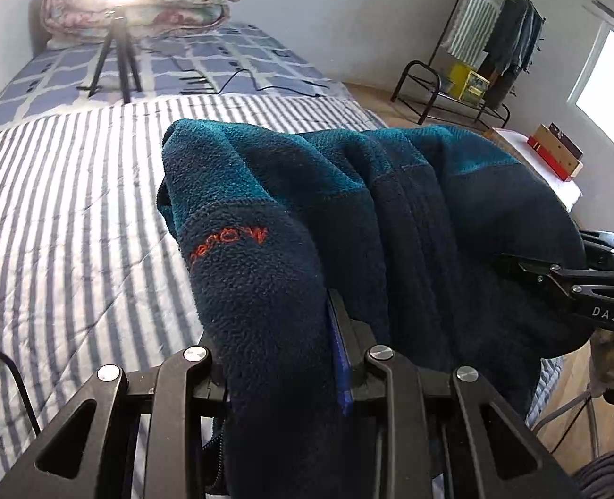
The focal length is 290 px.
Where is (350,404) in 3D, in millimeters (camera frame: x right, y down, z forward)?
(12, 42, 70)

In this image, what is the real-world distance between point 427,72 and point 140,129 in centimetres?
204.5

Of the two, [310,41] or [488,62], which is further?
[488,62]

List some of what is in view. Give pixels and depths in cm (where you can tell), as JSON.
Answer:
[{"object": "clothes rack", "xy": [452, 14], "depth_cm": 127.5}, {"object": "striped bed", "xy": [26, 228]}]

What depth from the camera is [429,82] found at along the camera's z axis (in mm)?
1747

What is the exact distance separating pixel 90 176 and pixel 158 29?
829 mm

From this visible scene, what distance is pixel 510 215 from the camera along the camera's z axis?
0.523 ft

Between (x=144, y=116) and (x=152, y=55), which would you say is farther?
(x=152, y=55)

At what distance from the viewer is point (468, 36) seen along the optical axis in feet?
4.65

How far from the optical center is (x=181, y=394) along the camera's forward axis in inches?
2.44

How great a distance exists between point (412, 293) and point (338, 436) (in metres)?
0.09

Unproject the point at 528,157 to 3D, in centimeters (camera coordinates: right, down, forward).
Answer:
(138.6, -52.1, 134.5)

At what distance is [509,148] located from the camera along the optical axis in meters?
1.35

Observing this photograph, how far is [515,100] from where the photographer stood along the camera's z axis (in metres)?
2.22

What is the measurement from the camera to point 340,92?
715 millimetres

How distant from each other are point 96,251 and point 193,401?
0.842 ft

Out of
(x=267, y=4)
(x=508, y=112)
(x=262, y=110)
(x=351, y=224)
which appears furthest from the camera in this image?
(x=508, y=112)

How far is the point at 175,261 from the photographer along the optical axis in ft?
0.88
